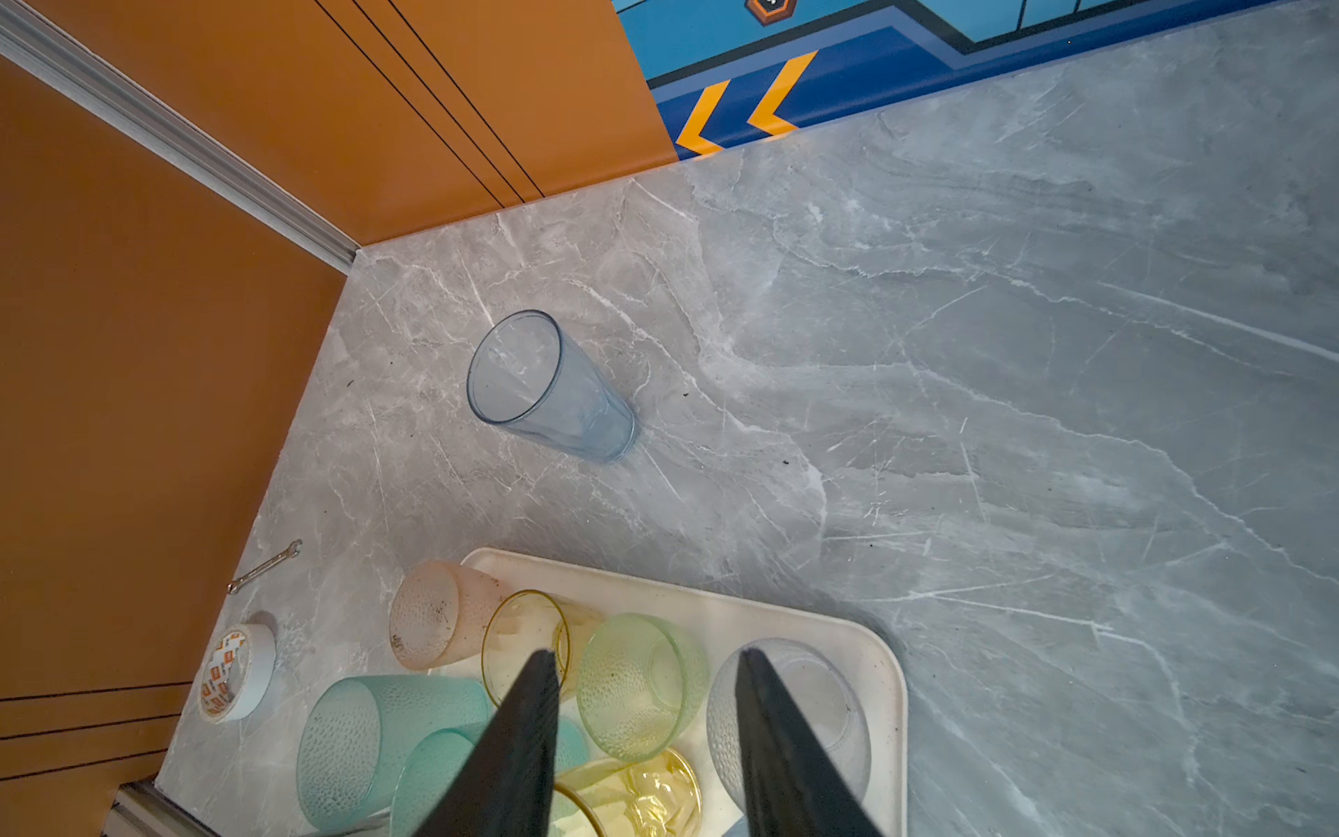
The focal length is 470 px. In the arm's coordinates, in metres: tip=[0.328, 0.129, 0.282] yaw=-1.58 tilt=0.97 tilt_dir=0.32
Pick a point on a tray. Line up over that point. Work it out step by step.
Tray: pixel (727, 620)
Where the gripper would land: (815, 644)
Error right in the picture ~ -0.059 m
Error up in the picture ~ 0.013 m
Picture right, in the arm's axes = (cos(yaw), sin(yaw)) = (cos(-1.58), sin(-1.58)) = (-0.009, -1.000)
Picture up, in the arm's axes = (-sin(yaw), cos(yaw)) = (1.000, -0.009)
Move = error right * picture right + error up * picture up = -0.059 * (-0.009, -1.000) + 0.013 * (1.000, -0.009) = (0.014, 0.059) m
Goal = tip + move = (0.328, 0.129) + (0.014, 0.059) = (0.342, 0.188) m
Distance to move = sqrt(0.014**2 + 0.059**2) = 0.061 m
Already lined up (within 0.02 m)? 0.061 >= 0.02, so no
